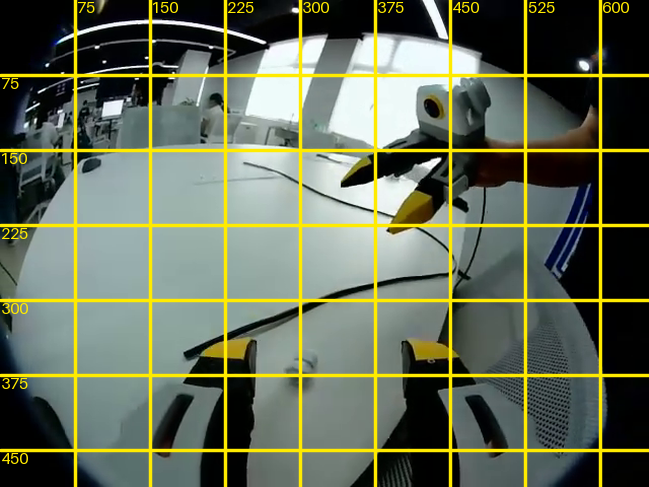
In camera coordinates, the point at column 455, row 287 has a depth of 38.1cm.
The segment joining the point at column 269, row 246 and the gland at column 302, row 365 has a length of 20.0cm.
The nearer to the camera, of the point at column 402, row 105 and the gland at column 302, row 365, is the gland at column 302, row 365.
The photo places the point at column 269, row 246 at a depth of 32.2cm.
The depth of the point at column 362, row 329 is 23.5cm.
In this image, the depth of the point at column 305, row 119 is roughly 311.1cm.
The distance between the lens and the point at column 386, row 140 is 251.4cm.
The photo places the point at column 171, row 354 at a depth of 13.3cm.
